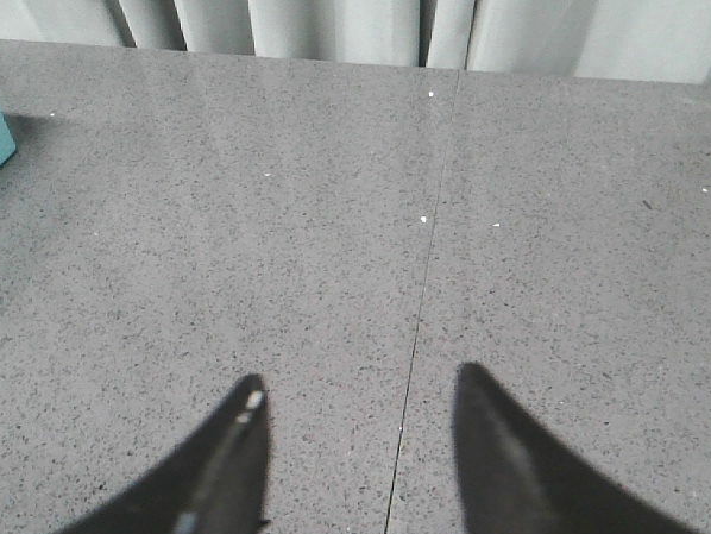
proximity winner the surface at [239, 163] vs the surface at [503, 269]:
the surface at [503, 269]
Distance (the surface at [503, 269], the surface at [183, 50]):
50.0 centimeters
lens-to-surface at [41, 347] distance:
41.2 centimeters
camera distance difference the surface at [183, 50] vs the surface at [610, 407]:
35.1 centimeters
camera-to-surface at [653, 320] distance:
40.4 centimeters
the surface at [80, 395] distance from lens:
38.5 centimeters
